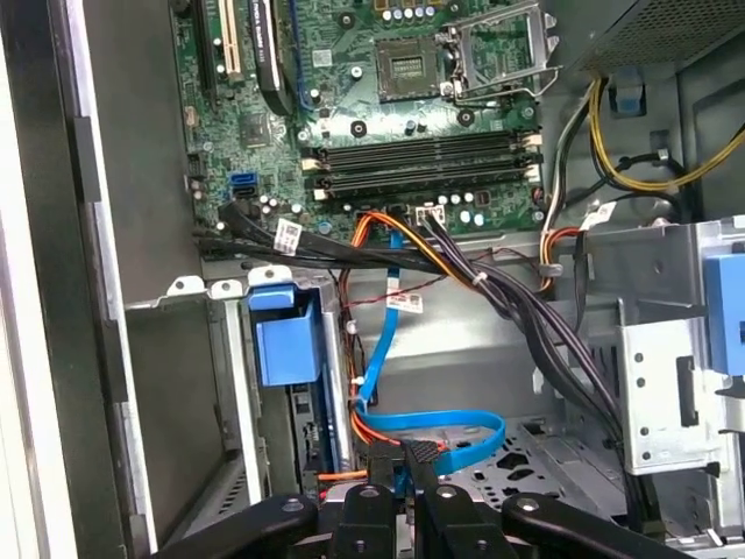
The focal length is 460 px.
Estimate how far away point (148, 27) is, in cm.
27.1
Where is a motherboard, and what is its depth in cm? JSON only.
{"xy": [327, 113], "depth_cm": 32.0}
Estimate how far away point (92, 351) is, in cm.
16.8
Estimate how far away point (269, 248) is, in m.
0.264
